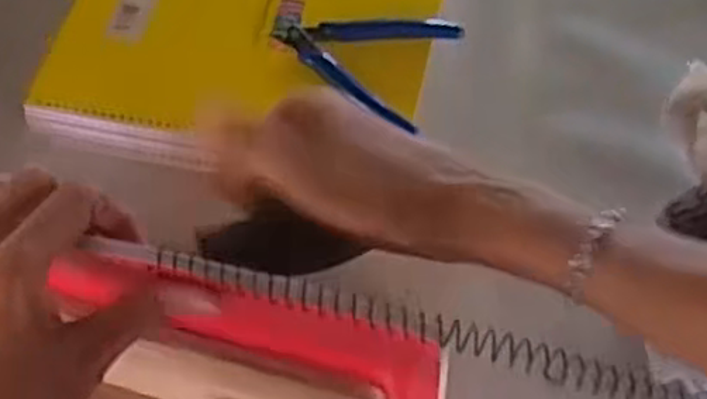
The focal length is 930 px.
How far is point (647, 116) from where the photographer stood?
579 millimetres

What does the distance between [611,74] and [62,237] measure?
0.386m

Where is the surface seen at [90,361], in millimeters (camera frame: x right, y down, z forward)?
(-98, 60, 350)

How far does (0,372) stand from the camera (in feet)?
1.076

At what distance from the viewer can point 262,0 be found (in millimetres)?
621

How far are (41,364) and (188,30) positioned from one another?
1.049 feet

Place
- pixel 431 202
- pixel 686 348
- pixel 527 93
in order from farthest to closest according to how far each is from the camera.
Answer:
pixel 527 93, pixel 431 202, pixel 686 348

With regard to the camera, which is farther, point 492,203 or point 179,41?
point 179,41

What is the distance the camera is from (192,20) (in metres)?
0.613

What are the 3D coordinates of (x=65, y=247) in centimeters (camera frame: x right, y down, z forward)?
(-10.7, 1.8, 34.6)

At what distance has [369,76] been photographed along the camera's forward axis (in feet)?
1.923

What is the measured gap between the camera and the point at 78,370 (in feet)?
1.138

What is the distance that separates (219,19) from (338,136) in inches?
11.18

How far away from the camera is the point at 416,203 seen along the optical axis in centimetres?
35.4

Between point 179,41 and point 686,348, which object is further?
point 179,41

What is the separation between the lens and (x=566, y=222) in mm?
349

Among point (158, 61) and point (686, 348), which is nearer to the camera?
point (686, 348)

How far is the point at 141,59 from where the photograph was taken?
591 millimetres

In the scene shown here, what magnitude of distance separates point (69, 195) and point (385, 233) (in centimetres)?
12.0

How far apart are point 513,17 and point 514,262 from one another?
0.320 metres

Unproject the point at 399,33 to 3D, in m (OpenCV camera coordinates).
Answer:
(0.030, -0.108, 0.601)

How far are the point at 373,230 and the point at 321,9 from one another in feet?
0.977

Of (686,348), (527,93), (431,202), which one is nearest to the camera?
(686,348)
